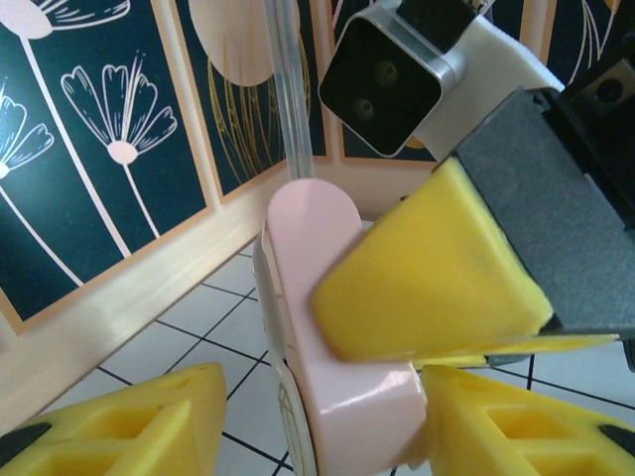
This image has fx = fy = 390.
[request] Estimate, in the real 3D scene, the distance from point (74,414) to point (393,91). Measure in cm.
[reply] Looks like 13.0cm.
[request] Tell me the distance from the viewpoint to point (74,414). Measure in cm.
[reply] Approximately 6.7cm.
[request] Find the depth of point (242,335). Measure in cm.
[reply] The depth is 54.4cm.
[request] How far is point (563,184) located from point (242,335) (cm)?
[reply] About 50.9cm.
